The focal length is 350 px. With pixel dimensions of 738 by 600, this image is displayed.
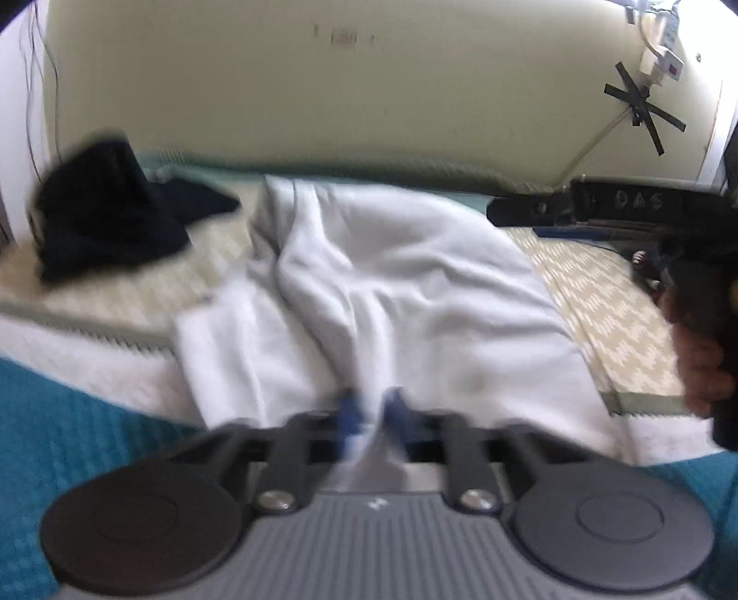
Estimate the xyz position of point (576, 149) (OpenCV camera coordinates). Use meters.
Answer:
(0.342, -0.284, 0.458)

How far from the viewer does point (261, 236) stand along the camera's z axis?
0.207 meters

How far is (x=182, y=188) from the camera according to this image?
328mm

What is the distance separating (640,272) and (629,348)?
175 millimetres

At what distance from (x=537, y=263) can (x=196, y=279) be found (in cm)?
33.3

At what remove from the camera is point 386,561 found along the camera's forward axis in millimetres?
45

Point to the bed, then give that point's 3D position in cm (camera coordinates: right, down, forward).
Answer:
(613, 323), at (23.3, 0.6, 27.6)

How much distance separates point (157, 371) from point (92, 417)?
5.4cm

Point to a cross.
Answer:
[643, 106]

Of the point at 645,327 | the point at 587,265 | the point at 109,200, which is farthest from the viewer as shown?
the point at 587,265

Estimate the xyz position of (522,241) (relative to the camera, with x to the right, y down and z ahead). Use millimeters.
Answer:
(175, -89, 373)

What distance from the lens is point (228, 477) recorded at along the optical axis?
66 millimetres

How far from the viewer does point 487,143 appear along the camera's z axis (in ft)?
1.528

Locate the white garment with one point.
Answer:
(397, 295)

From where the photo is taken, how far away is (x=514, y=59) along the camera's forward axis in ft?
1.222

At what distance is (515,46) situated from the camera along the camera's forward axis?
35.9 cm

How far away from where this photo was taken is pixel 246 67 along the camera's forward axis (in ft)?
1.249

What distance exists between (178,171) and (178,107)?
115 mm

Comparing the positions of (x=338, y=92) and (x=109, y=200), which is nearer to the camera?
(x=109, y=200)

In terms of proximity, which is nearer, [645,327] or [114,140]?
[114,140]
